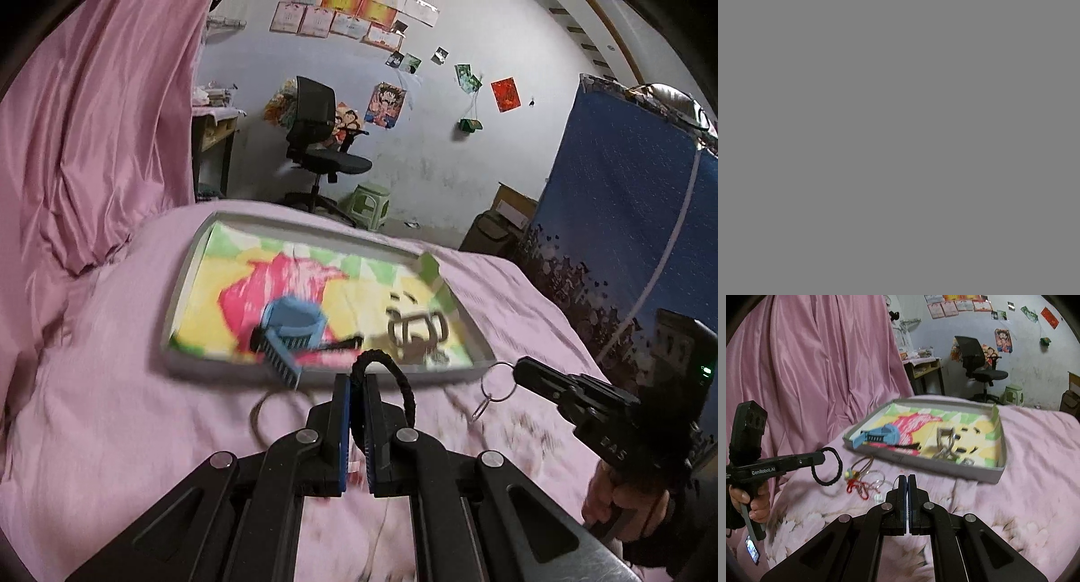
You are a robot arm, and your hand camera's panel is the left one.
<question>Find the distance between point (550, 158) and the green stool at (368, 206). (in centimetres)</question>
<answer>~233.9 cm</answer>
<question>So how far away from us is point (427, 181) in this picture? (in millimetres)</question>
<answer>~2140 mm</answer>
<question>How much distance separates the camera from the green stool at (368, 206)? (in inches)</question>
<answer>~75.1 in</answer>
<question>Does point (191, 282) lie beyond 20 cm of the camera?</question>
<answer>Yep</answer>
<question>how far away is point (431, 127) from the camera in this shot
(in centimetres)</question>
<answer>~180.1 cm</answer>
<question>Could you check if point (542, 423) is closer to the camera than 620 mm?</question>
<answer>Yep</answer>
